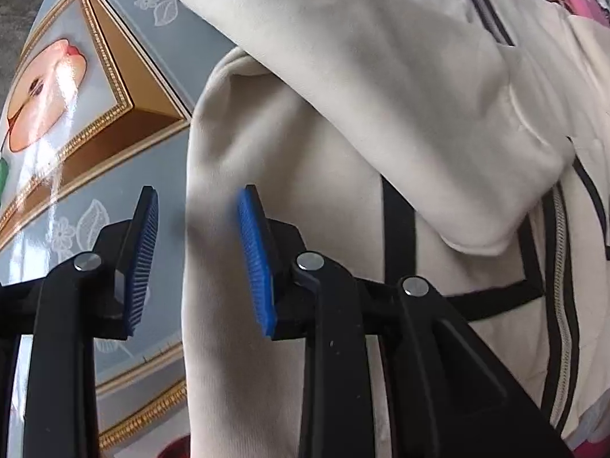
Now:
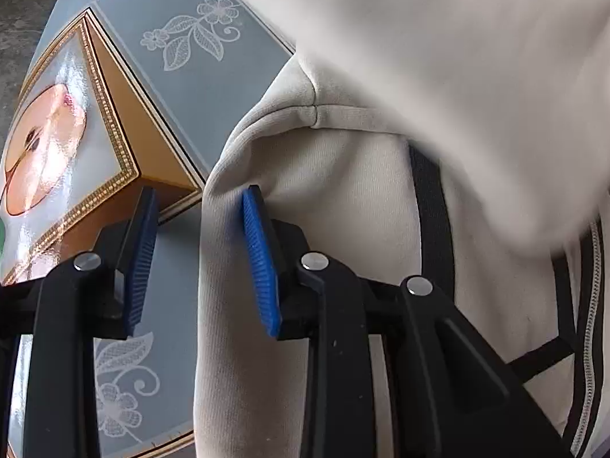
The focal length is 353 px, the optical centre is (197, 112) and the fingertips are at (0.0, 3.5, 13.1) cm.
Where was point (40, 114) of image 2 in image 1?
[43, 64]
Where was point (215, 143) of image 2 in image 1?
[197, 79]
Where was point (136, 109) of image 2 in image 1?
[131, 56]
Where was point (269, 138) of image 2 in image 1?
[245, 79]
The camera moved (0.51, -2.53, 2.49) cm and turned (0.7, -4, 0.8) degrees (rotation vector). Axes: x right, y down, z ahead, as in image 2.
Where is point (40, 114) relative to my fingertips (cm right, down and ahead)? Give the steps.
Same point in image 1: (43, 64)
Lens distortion: too large to triangulate
Estimated depth ≈ 16.9 cm
Right of the camera ≈ -8.1 cm
Down from the camera ≈ 0.1 cm
From the fingertips = (right, down, depth) - fingertips = (-8.1, 0.1, 16.9) - (0.0, 3.5, 13.1) = (-8.1, -3.4, 3.8) cm
Between the fingers? no
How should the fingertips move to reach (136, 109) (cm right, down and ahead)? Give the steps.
Same point in image 1: (131, 56)
Lens distortion: small
Corrected for the turn = (131, 56) rotated by (-0.7, 4, -0.8) degrees = (156, 62)
Shift in y = 62 - 109 = -47 px
Pixels from centre = 62 - 112 = -50 px
Depth = (focal length · move down - pixels from centre · move ahead) / shift = (353 · (-2.53) - (-50) · 2.49) / (-47) = (-893.09 - (-124.5)) / (-47) = -768.59 / (-47) = 16.4 cm
Right of the camera = (x - centre x) · depth / focal length = (136 - 197) · 16.4 / 353 = -2.8 cm
Down from the camera = (y - centre y) · depth / focal length = (109 - 112) · 16.4 / 353 = -0.1 cm
From the fingertips = (right, down, depth) - fingertips = (-2.8, -0.1, 16.4) - (0.0, 3.5, 13.1) = (-2.8, -3.6, 3.3) cm
Between the fingers? no
